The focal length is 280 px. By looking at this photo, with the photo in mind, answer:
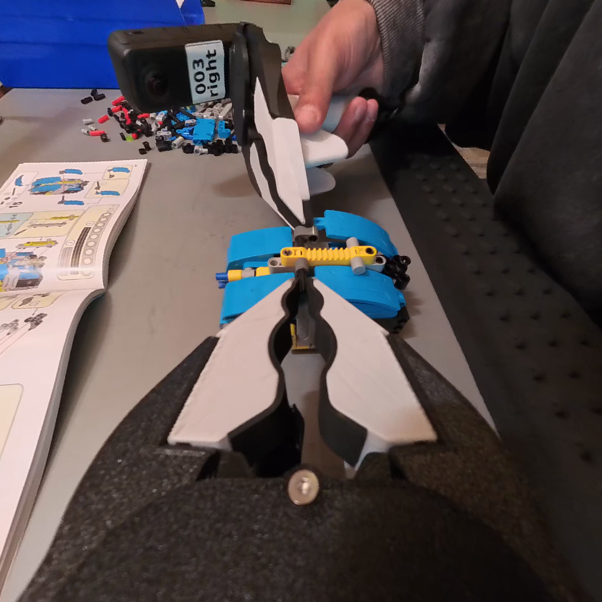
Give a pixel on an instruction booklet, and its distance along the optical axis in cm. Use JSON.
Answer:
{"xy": [41, 262], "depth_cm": 21.2}

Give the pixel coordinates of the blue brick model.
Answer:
(313, 273)

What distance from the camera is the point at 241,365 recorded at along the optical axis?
8.3cm

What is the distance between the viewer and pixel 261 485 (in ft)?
0.168

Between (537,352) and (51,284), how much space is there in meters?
0.344

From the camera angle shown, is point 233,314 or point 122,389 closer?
point 233,314

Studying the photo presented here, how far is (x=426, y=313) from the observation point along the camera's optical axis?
0.215m

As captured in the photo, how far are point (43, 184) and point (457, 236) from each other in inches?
15.89

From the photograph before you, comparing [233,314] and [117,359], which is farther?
[117,359]

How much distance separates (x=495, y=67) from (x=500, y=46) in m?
0.017

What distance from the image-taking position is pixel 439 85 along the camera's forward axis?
26.7cm

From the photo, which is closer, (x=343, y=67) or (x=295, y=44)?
(x=343, y=67)

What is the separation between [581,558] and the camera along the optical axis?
0.399 feet

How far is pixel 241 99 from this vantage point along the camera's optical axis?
0.211 metres

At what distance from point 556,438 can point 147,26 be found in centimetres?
60.0

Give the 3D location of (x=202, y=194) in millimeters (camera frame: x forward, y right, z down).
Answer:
(294, -102, -110)

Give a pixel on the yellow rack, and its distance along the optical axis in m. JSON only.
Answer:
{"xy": [329, 255], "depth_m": 0.160}

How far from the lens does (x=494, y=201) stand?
0.270 m

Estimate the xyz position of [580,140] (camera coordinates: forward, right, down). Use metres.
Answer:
(0.188, 0.191, -0.109)

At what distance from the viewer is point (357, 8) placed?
21.1 centimetres
